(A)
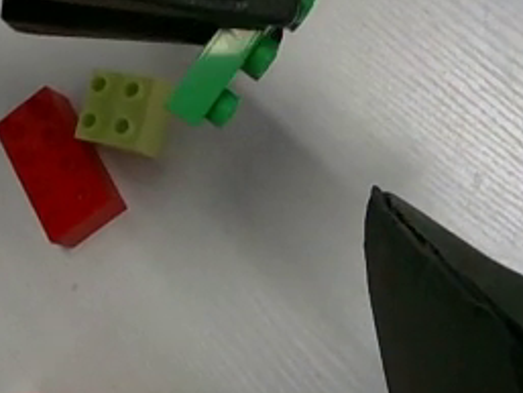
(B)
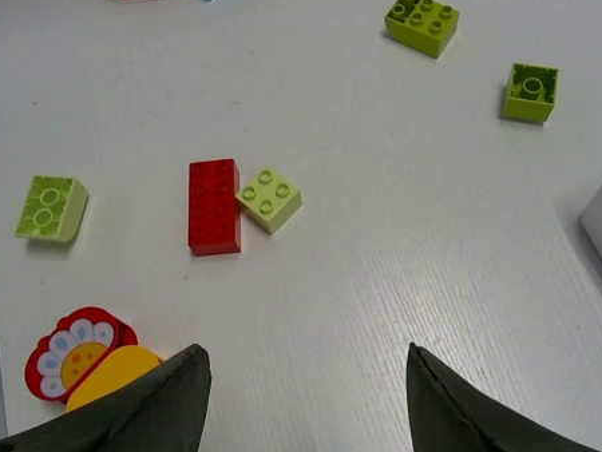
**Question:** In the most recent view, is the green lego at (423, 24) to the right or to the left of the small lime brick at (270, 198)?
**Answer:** right

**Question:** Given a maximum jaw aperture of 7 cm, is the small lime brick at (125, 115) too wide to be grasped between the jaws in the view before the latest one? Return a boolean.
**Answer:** false

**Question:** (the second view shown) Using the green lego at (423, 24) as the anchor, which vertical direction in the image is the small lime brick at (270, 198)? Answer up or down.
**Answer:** down

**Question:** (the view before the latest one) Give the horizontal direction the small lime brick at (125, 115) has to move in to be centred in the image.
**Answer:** right

